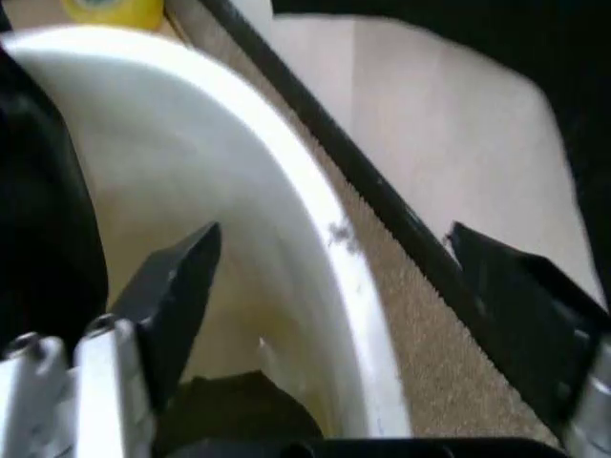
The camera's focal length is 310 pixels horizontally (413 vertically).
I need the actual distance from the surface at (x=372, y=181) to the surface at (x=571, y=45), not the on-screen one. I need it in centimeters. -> 22.8
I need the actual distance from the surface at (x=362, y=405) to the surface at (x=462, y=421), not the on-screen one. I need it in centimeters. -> 28.7
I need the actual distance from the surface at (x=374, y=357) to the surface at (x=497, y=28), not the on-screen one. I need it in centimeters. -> 15.5
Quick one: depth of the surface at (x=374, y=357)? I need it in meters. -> 0.087
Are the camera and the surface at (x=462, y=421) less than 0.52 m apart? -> Yes.
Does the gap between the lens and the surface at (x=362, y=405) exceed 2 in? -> Yes.
